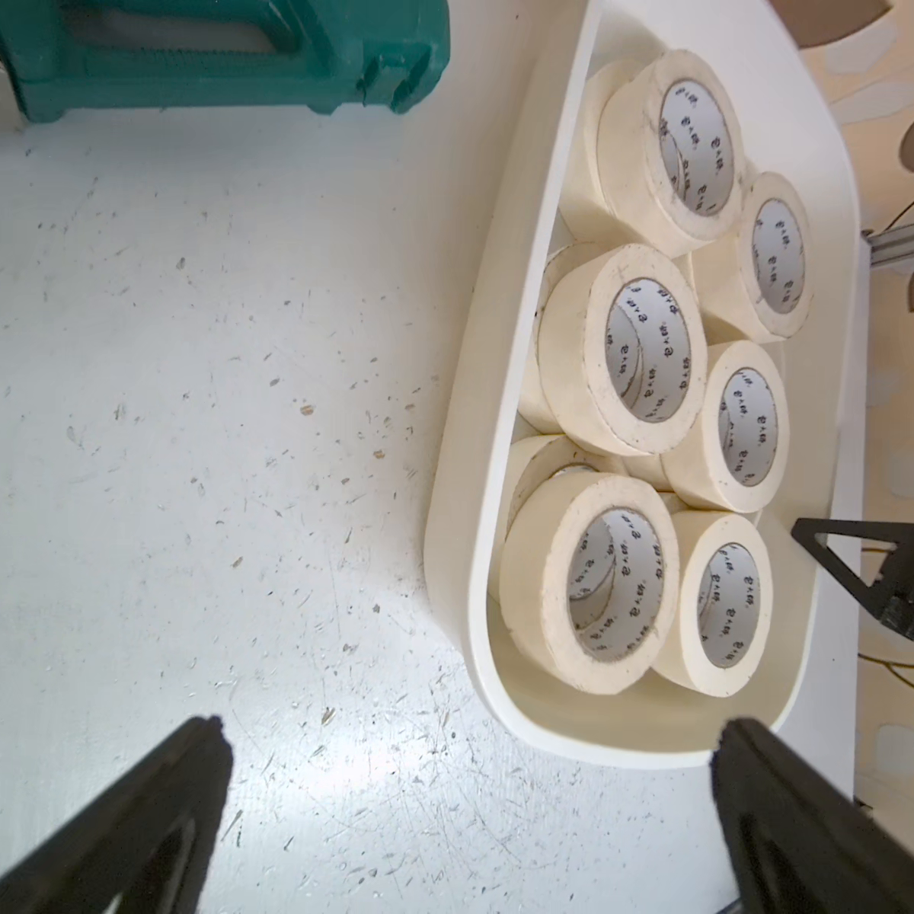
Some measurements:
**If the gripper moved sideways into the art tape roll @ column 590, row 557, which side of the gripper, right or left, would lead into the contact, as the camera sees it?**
right

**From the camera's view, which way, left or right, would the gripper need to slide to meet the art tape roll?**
right

